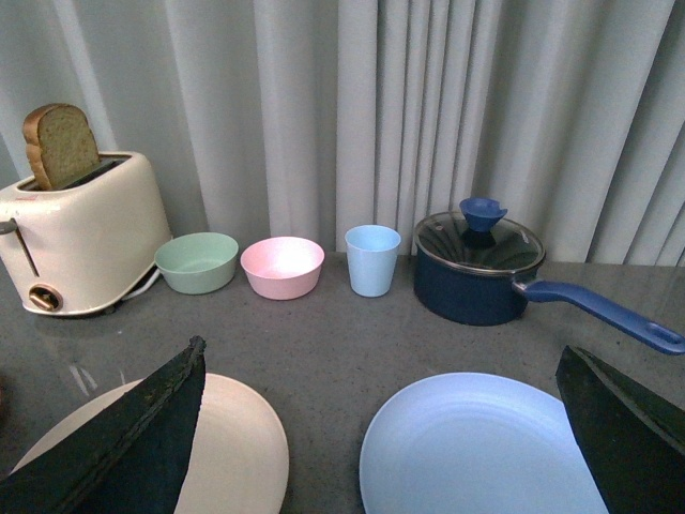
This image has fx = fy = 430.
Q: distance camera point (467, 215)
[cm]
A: 53.7 cm.
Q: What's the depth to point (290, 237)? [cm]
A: 64.4 cm.
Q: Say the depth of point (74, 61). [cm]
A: 56.4 cm.
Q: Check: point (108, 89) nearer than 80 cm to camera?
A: Yes.
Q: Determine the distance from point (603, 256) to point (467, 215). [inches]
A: 11.5 in.
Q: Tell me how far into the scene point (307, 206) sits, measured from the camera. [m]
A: 0.663 m.
